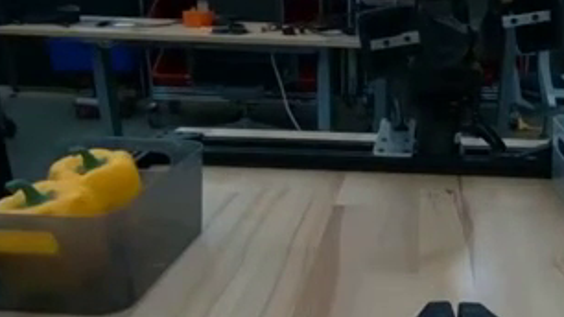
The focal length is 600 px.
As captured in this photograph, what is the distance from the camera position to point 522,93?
297.0cm

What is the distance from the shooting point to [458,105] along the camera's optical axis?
2.355 feet

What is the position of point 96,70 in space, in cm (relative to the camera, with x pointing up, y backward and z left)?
(43.6, -341.4, 92.2)

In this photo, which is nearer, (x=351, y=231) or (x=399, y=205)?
(x=351, y=231)

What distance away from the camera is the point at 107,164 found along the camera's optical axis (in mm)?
538

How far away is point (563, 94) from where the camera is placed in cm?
285.6

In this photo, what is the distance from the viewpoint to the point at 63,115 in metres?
4.29

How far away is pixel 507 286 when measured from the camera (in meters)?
0.46

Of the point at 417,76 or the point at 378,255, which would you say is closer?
the point at 378,255

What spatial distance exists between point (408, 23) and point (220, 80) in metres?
3.15

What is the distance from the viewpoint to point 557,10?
21.31 inches

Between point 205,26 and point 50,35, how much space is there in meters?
0.69

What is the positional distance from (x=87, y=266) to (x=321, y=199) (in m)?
0.28

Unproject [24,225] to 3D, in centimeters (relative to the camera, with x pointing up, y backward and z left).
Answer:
(-4.8, -44.5, 17.0)

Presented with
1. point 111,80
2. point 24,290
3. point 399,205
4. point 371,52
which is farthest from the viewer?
point 111,80

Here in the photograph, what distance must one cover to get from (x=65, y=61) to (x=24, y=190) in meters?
3.91

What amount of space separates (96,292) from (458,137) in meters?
0.47

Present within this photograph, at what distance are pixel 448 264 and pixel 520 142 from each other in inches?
14.01

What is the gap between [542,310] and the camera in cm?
41.7

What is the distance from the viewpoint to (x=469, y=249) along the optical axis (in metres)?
0.53

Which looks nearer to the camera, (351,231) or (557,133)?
(351,231)

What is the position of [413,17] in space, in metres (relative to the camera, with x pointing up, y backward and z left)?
(0.132, -0.564, -0.124)

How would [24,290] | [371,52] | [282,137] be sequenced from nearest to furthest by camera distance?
[24,290] < [371,52] < [282,137]
